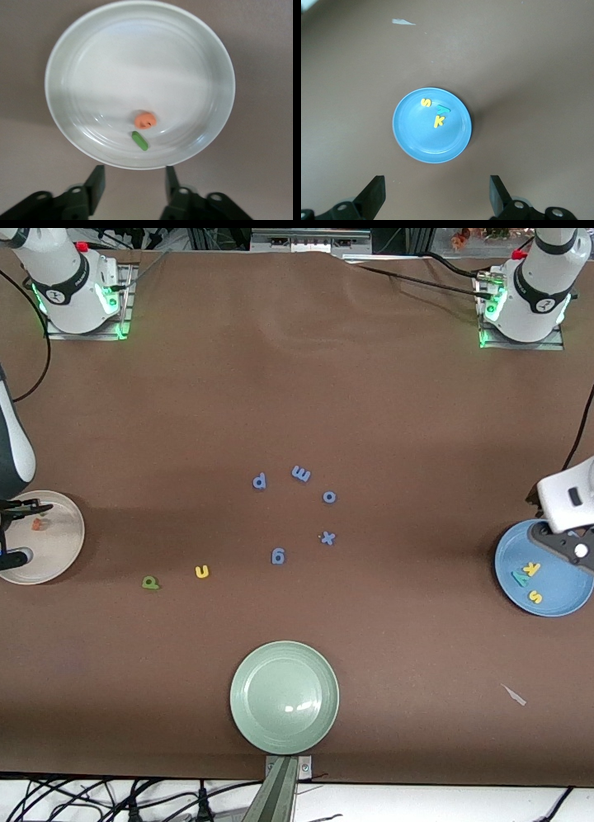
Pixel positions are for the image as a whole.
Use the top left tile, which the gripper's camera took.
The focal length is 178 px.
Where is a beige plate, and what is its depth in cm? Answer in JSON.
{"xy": [137, 59], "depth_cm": 18.3}
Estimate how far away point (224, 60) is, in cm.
16.7
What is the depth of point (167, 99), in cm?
20.8
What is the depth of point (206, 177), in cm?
28.8
